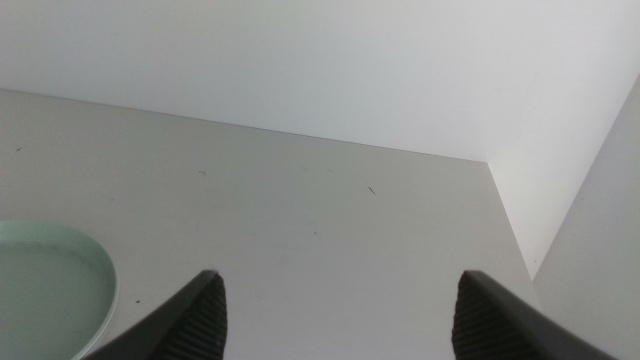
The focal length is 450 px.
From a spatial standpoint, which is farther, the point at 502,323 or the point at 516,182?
the point at 516,182

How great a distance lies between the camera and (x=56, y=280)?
0.399 metres

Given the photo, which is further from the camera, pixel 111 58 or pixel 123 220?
pixel 111 58

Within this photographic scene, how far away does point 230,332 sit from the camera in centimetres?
37.8

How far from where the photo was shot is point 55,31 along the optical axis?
605 mm

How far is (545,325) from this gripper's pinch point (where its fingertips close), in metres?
0.048

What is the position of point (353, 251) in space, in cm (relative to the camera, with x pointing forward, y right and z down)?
(47.2, 3.5, 7.6)

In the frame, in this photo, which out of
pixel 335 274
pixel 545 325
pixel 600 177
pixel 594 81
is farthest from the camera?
pixel 600 177

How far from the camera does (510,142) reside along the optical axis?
62.4 centimetres

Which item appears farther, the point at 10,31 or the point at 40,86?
the point at 40,86

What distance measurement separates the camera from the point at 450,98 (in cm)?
59.6

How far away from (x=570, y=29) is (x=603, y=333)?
0.367 metres

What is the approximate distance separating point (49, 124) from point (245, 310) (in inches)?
15.73

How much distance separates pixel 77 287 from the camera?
1.299 feet

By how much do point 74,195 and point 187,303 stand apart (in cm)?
46.6

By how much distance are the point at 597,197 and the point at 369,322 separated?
15.62 inches

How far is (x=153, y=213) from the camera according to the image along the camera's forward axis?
1.590 ft

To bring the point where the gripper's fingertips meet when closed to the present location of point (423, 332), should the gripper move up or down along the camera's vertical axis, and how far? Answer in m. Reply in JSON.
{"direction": "down", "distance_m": 0.103}

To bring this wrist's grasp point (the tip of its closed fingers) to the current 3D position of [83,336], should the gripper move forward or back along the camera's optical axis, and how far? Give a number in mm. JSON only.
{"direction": "forward", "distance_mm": 240}

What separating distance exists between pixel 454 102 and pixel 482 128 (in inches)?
2.22

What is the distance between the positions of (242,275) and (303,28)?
31.4 cm

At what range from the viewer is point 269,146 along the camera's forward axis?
2.030 feet

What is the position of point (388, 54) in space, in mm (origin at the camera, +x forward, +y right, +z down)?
(570, 86, -157)

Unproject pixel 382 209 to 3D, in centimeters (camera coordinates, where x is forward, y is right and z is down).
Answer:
(53.7, 7.4, 3.6)

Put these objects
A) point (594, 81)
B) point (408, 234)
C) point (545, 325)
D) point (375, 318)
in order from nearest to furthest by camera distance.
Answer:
1. point (545, 325)
2. point (375, 318)
3. point (408, 234)
4. point (594, 81)

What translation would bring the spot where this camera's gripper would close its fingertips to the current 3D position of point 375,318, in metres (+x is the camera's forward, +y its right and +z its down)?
(0.286, 0.043, 0.093)

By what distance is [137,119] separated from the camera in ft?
2.077
